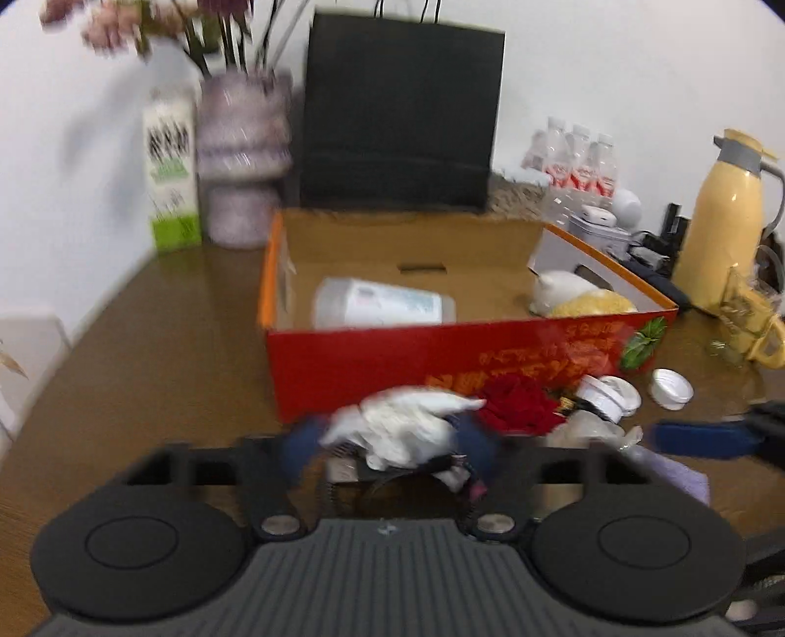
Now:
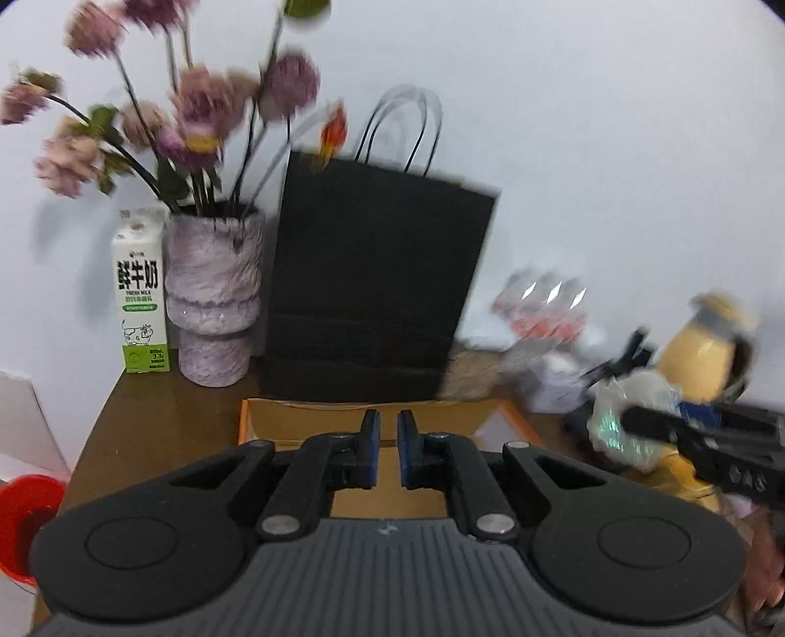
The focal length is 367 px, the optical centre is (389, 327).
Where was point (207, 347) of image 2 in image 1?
[240, 202]
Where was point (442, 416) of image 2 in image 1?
[491, 235]
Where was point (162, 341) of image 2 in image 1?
[193, 209]
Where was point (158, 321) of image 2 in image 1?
[189, 189]
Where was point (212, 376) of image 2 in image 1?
[246, 233]
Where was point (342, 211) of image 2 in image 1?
[365, 53]
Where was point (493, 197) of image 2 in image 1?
[502, 34]
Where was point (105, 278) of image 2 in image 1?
[133, 177]
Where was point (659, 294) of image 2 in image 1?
[684, 166]
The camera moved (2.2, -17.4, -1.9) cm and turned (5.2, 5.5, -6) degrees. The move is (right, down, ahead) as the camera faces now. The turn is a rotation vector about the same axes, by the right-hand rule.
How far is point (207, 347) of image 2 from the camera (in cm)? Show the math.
Same point in image 1: (240, 202)
Lens distortion: too large to triangulate
Depth by eye ≈ 44.2 cm
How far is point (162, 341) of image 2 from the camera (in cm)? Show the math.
Same point in image 1: (193, 209)
Lens distortion: too large to triangulate
Depth by eye ≈ 44.5 cm
